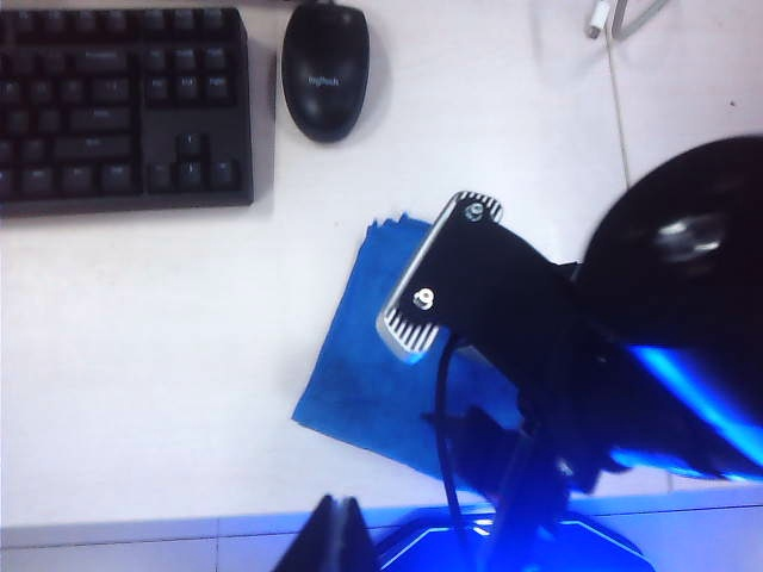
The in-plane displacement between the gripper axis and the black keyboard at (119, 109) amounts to 17.1 centimeters to the left and 0.9 centimeters up.
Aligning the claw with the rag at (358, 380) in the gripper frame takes 1.5 centimeters to the left and 14.9 centimeters down.
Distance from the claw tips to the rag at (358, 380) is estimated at 26.5 centimeters.
